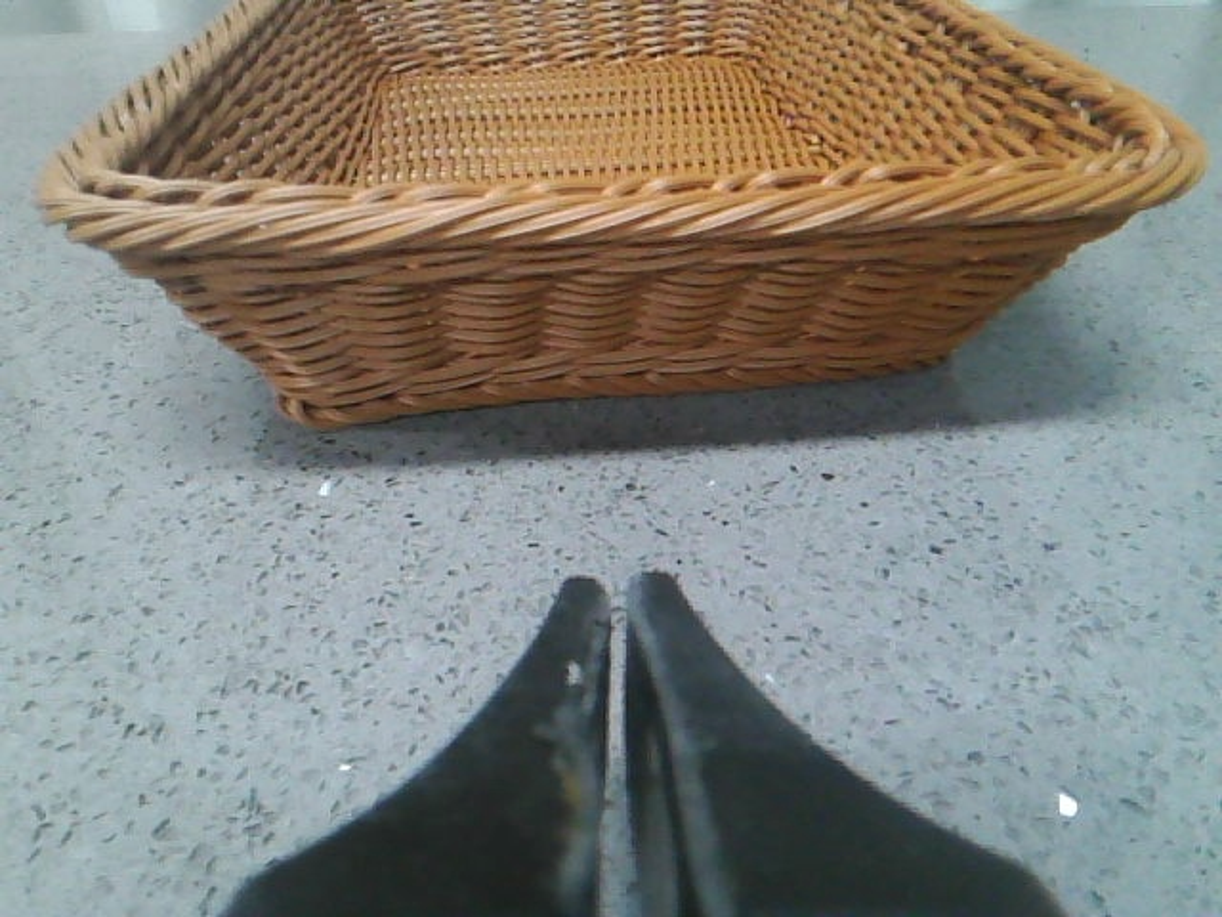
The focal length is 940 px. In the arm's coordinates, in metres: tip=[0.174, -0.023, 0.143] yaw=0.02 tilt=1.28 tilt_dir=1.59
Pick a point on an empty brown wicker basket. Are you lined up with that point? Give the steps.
Empty brown wicker basket: at (590, 249)
Spot straight below the gripper: (600, 859)
Error right in the picture ≈ -0.003 m
Error up in the picture ≈ 0.096 m
Picture right, in the arm's axes = (cos(yaw), sin(yaw)) = (cos(0.02), sin(0.02)) = (1.000, 0.020)
Picture up, in the arm's axes = (-sin(yaw), cos(yaw)) = (-0.020, 1.000)
Move = error right × picture right + error up × picture up = -0.003 × (1.000, 0.020) + 0.096 × (-0.020, 1.000) = (-0.005, 0.096) m
Target = tip + move = (0.174, -0.023) + (-0.005, 0.096) = (0.169, 0.073) m
Distance to move = √((-0.005)² + 0.096²) = 0.096 m
Lined up (within 0.02 m)? 0.096 ≥ 0.02, so no
